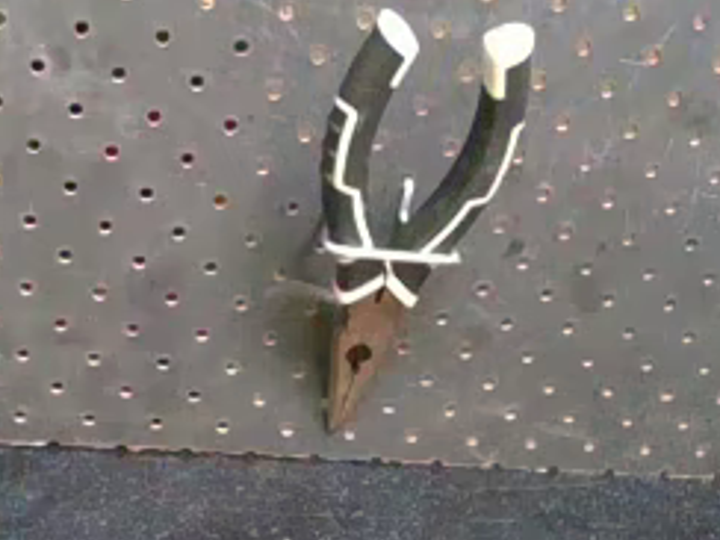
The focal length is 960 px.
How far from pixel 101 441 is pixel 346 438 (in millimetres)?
97

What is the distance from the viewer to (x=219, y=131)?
1.053 feet

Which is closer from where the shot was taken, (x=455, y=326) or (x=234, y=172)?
(x=234, y=172)

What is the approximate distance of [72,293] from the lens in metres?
0.329

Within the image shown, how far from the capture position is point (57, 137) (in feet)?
1.009

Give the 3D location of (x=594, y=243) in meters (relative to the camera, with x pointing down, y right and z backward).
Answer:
(-0.009, 0.084, -0.375)

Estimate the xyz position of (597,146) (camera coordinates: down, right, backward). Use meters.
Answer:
(-0.043, 0.081, -0.358)

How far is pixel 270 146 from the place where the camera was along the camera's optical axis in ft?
1.073

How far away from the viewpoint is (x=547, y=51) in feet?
1.111

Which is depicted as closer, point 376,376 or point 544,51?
point 544,51

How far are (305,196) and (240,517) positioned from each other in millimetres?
118

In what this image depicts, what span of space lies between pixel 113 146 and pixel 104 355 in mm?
78

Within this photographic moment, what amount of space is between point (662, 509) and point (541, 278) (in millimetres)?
112

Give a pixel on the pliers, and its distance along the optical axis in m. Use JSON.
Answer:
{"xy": [370, 296], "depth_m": 0.336}

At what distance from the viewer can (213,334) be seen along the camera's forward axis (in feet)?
1.144

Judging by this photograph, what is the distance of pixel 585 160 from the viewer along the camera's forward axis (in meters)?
0.359

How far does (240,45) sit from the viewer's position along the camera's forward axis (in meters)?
0.312

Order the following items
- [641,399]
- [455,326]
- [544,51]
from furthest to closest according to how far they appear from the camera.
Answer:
1. [641,399]
2. [455,326]
3. [544,51]
